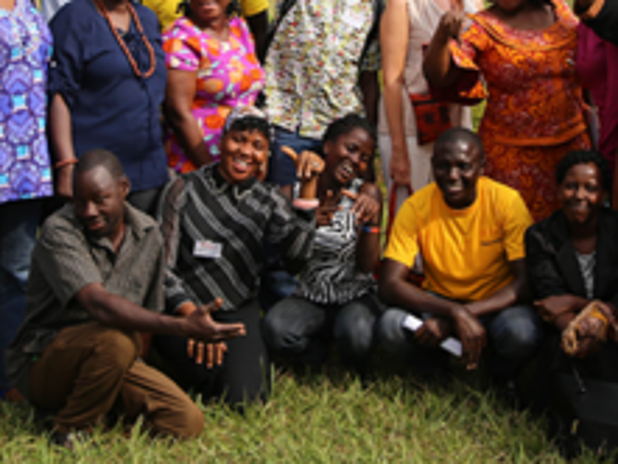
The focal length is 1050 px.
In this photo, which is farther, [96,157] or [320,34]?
[320,34]

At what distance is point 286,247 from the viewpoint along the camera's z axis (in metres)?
4.67

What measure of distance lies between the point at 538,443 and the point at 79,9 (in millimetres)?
2546

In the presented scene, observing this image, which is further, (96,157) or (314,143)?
(314,143)

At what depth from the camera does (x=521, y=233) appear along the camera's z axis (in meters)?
4.59

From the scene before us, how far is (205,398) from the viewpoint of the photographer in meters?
4.61

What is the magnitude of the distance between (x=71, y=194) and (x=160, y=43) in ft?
2.66

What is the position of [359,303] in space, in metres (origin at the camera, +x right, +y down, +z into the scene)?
(0.23, 0.32, 4.83)

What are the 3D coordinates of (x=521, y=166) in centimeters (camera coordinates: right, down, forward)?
(96, -30, 475)

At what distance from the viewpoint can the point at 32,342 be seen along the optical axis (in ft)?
14.2

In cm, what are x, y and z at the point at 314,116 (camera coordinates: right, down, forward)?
(3, -55, 498)

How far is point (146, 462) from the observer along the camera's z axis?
13.0 ft

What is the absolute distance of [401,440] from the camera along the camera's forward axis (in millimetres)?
4161

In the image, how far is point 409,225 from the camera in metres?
4.69

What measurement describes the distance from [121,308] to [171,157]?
3.24 feet

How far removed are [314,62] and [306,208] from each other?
2.61 ft

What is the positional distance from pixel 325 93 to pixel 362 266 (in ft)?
2.74

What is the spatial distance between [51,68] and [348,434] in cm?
193

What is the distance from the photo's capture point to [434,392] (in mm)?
4667

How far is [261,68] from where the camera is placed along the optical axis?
16.3 feet
